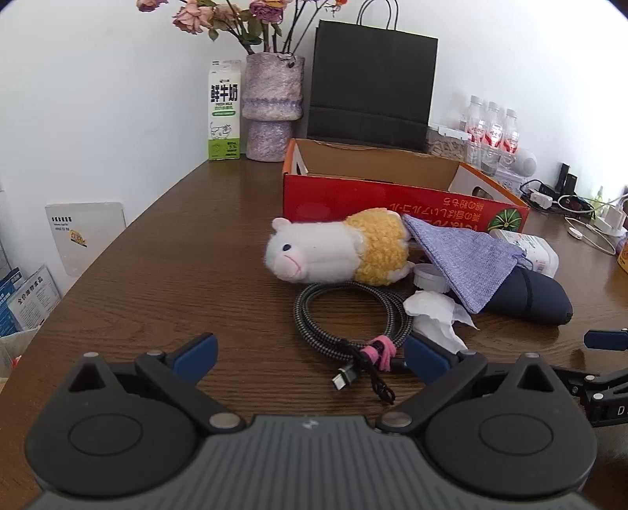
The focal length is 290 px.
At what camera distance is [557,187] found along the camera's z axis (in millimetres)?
684

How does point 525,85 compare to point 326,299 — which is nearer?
point 326,299

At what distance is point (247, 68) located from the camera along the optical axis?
0.503m

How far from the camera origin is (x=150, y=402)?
59 mm

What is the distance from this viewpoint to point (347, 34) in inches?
18.13

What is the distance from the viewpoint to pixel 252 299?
0.239 metres

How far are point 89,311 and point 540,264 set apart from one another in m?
0.465

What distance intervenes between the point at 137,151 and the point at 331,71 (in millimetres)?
570

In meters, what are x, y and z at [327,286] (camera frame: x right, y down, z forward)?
(0.013, 0.020, 0.242)

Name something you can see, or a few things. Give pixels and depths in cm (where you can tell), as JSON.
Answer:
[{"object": "red cardboard box", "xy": [393, 196], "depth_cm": 30.4}, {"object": "coiled braided cable", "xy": [349, 318]}]

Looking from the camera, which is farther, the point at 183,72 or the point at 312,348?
the point at 183,72

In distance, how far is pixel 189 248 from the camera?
0.297 m

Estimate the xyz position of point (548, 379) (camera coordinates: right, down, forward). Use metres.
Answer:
(0.073, 0.036, 0.063)

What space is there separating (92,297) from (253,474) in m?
0.260

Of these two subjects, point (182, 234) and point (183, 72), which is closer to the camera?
point (182, 234)

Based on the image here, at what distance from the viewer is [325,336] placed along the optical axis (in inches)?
7.38

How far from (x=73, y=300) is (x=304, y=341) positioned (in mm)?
221

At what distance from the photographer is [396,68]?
1.598 ft
